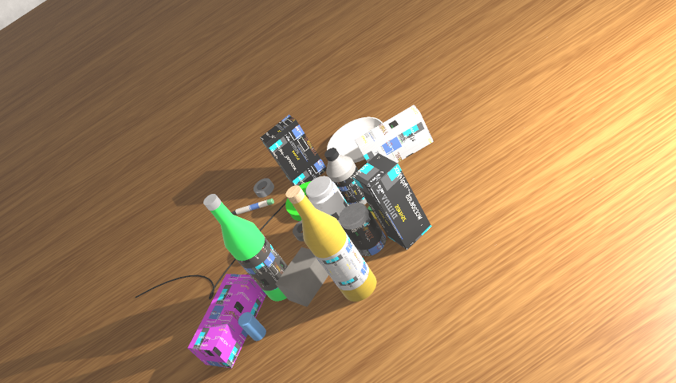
(1) What's the depth of the block at (302, 278) in this frame in feet?
Solution: 4.6 feet
(2) Say which is nearer to the lens: the box at (293, 152) or pixel (237, 238).
Solution: Pixel (237, 238)
(3) Give the depth of pixel (145, 319) relative to the camera. Use feet.
Solution: 5.3 feet
(4) Quick one: depth of pixel (222, 217) in feet?
Solution: 4.3 feet
(5) Pixel (220, 321) closer than pixel (261, 118)?
Solution: Yes
(6) For the log: distance between the block at (302, 278) and the box at (293, 152) in feet?
Solution: 1.2 feet
(7) Please report the distance between the lens and pixel (404, 103). Use feet.
Solution: 5.8 feet
